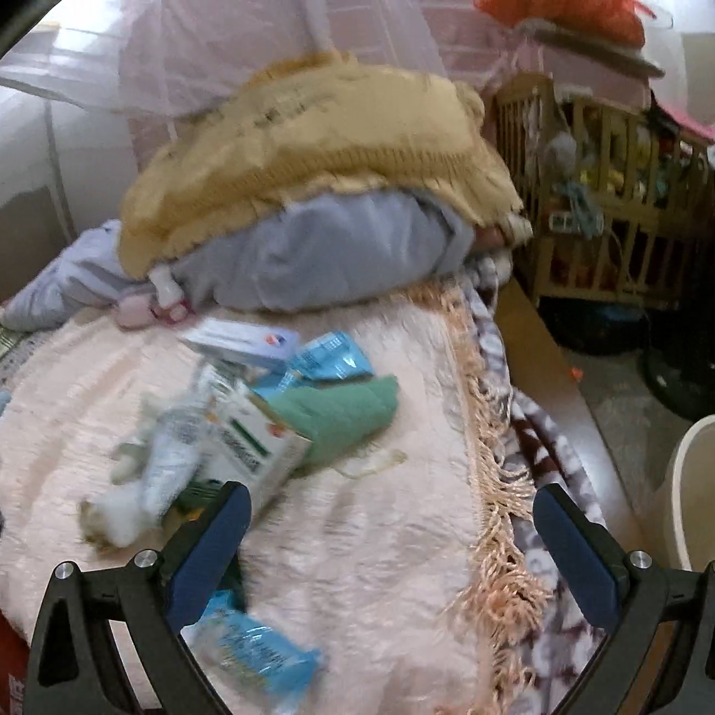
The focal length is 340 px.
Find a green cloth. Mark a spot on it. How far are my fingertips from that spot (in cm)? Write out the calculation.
Where the fingertips would meet: pixel (388, 483), depth: about 12.9 cm
Green cloth: pixel (341, 416), depth: about 24.9 cm
Forward = object depth - fingertip depth = 24.9 - 12.9 = 12.0 cm
Right of the fingertips: about -3.4 cm
Down from the fingertips: about -1.7 cm
Straight-line distance = sqrt(forward^2 + right^2 + down^2) = sqrt(12.0^2 + (-3.4)^2 + (-1.7)^2) = 12.6 cm
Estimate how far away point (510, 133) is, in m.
0.890
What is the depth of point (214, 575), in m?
0.076
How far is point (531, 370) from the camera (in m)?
0.316
